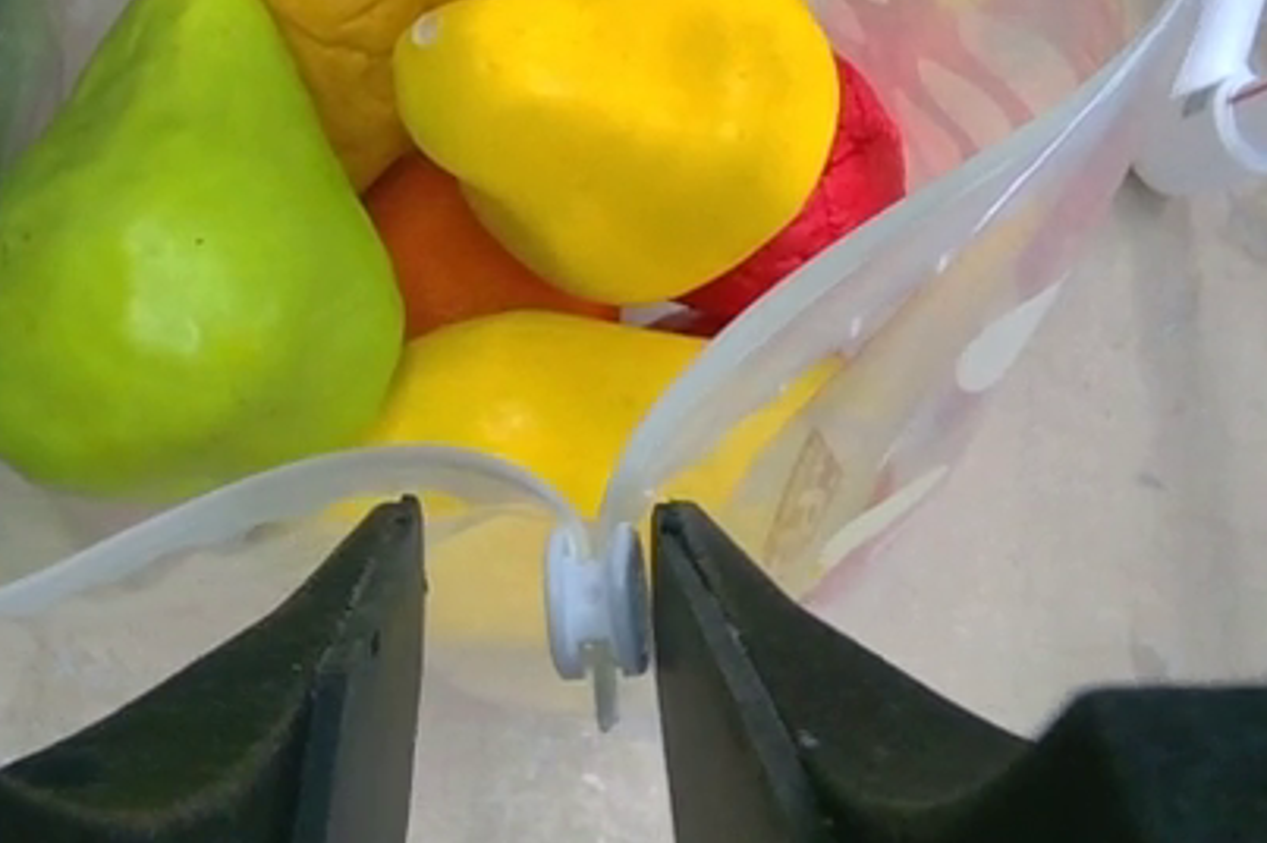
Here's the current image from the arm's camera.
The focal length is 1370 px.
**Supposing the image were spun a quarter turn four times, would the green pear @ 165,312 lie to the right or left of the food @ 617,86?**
left

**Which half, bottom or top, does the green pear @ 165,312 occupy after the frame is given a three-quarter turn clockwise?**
bottom

